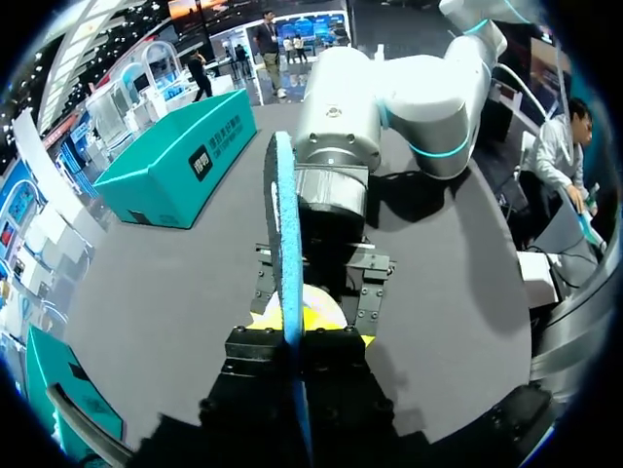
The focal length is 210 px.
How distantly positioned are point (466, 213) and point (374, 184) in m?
0.187

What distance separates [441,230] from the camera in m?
0.274

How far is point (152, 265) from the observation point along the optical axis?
0.305 metres

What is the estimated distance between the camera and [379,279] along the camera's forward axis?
168 millimetres

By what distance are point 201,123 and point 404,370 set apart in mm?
500

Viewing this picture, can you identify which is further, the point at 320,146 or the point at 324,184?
the point at 320,146

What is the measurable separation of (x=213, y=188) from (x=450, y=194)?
476 millimetres

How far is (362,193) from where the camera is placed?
5.16 inches

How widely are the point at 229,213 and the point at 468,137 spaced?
0.396 meters

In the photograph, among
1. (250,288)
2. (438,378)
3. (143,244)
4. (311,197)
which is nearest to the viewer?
(311,197)

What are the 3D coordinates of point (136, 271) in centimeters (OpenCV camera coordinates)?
(-32.5, 7.7, 30.1)

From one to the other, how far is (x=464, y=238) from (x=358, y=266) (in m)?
0.234

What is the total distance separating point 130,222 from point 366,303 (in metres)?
0.556

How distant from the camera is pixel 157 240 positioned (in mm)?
341

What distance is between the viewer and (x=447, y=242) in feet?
0.856

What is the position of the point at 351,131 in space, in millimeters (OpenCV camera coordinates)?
(45, -93, 171)

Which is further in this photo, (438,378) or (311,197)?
(438,378)

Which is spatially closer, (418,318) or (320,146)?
(320,146)

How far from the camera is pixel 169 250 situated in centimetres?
32.2

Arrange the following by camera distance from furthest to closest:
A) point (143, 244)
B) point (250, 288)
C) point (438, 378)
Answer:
1. point (143, 244)
2. point (250, 288)
3. point (438, 378)

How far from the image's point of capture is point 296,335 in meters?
0.087

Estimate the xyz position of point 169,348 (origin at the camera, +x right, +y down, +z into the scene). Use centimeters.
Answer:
(-18.9, 16.5, 21.3)

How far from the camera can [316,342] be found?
0.084 metres
